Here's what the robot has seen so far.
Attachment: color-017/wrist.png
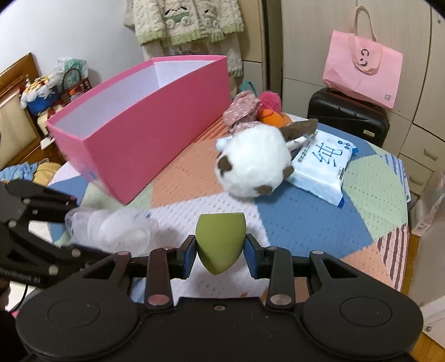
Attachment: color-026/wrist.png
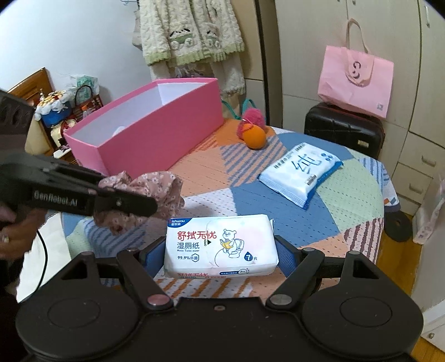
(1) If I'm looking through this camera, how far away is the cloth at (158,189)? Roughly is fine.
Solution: ~0.19 metres
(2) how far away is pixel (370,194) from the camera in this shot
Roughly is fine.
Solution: ~0.25 metres
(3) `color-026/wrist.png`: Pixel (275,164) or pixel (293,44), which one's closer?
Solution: Pixel (275,164)
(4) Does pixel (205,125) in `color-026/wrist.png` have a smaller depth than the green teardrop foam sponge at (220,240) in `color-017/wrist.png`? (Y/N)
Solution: N
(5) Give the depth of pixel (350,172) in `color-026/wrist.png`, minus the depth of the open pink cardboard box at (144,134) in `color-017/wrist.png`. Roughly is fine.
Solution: 0.05 metres
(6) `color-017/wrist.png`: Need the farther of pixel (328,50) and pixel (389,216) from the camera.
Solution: Pixel (328,50)
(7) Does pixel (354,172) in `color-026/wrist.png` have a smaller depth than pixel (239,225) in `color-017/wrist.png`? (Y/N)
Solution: N
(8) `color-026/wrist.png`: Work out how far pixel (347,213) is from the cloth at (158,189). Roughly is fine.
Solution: ~0.23 metres
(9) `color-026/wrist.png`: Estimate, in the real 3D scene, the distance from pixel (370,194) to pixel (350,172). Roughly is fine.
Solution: ~0.06 metres
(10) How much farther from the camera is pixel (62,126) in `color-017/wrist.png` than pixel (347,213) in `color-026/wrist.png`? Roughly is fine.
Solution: 0.05 metres
